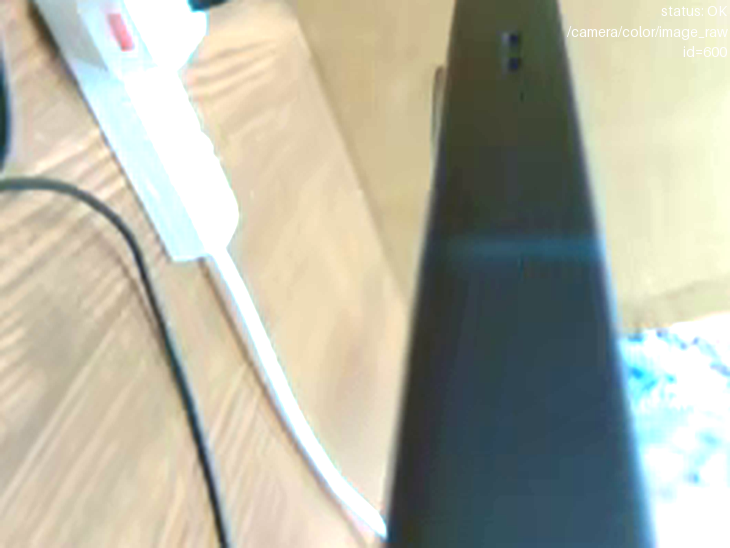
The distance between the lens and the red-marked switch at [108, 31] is 18 inches.
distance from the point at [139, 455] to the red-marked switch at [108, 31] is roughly 8 inches
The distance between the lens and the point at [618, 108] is 33 inches.
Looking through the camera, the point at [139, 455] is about 17 inches away.
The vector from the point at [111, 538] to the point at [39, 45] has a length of 9 inches.
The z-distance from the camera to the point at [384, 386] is 32 inches.
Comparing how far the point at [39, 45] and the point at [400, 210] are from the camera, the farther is the point at [400, 210].
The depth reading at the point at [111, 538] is 16 inches.
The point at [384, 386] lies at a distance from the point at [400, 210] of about 8 inches.
